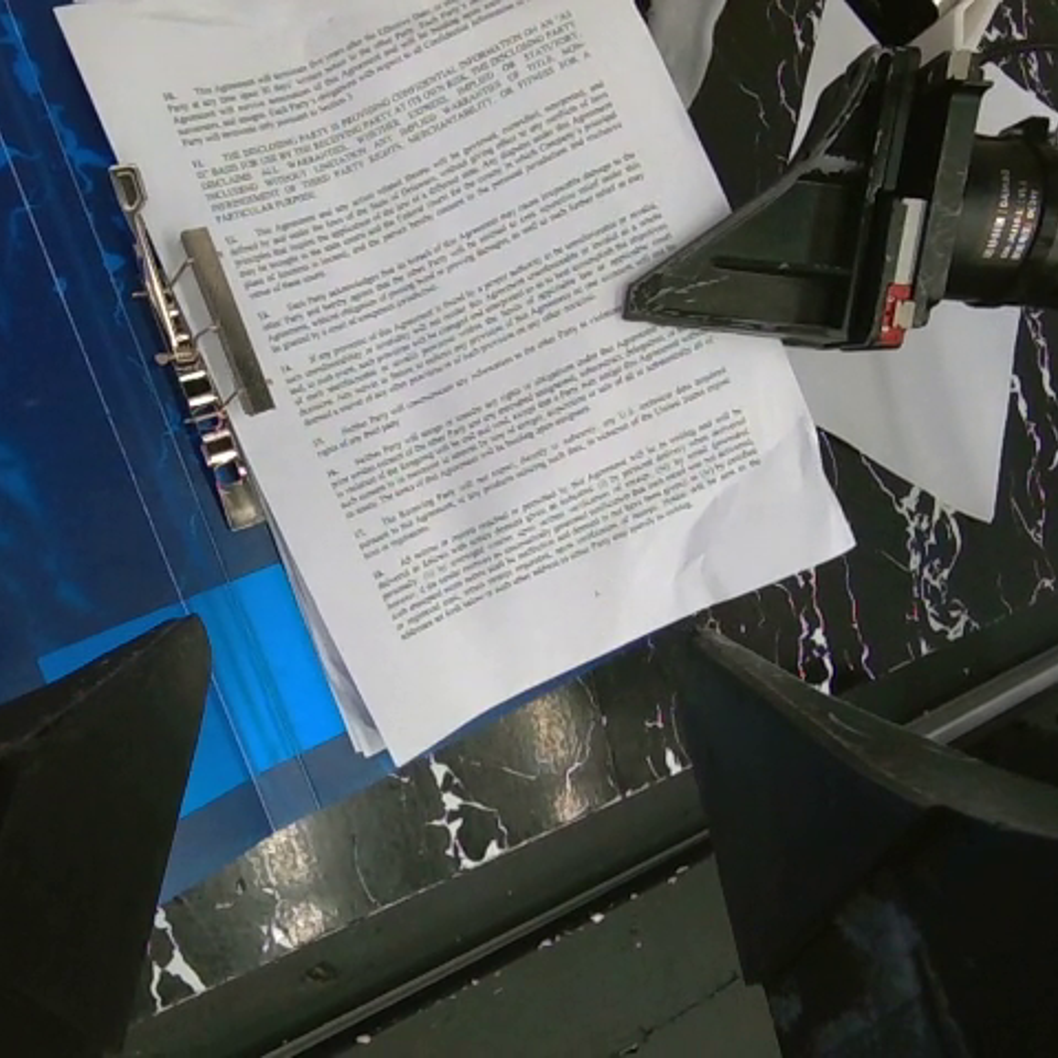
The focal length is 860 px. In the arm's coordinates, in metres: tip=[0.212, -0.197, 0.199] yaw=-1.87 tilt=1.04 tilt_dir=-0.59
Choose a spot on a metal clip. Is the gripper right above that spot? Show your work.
Metal clip: pixel (188, 340)
Going straight down, the gripper lands at: (226, 636)
Error right in the picture: about -0.019 m
Error up in the picture: about 0.107 m
Picture right, in the arm's axes = (cos(yaw), sin(yaw)) = (cos(-1.87), sin(-1.87)) = (-0.295, -0.956)
Picture up, in the arm's axes = (-sin(yaw), cos(yaw)) = (0.956, -0.295)
Move = error right * picture right + error up * picture up = -0.019 * (-0.295, -0.956) + 0.107 * (0.956, -0.295) = (0.108, -0.013) m
New position = tip + move = (0.212, -0.197) + (0.108, -0.013) = (0.320, -0.210) m
Length of the move = sqrt(0.108^2 + (-0.013)^2) = 0.109 m
Lined up (within 0.02 m)? 0.109 >= 0.02, so no
